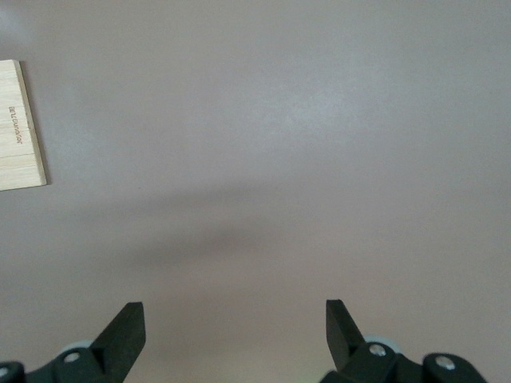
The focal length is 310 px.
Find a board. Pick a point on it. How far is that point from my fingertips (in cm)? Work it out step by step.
Where the fingertips would meet: at (237, 305), depth ≈ 16.4 cm
Board: at (21, 171), depth ≈ 60.0 cm
Ahead = object depth - fingertip depth = 60.0 - 16.4 = 43.6 cm
Right of the fingertips ≈ -45.1 cm
Down from the fingertips ≈ -10.2 cm
Distance = sqrt(ahead^2 + right^2 + down^2) = sqrt(43.6^2 + (-45.1)^2 + (-10.2)^2) = 63.6 cm
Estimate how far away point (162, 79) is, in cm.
58.4
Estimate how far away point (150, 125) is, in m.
0.599
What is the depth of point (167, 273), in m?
0.644
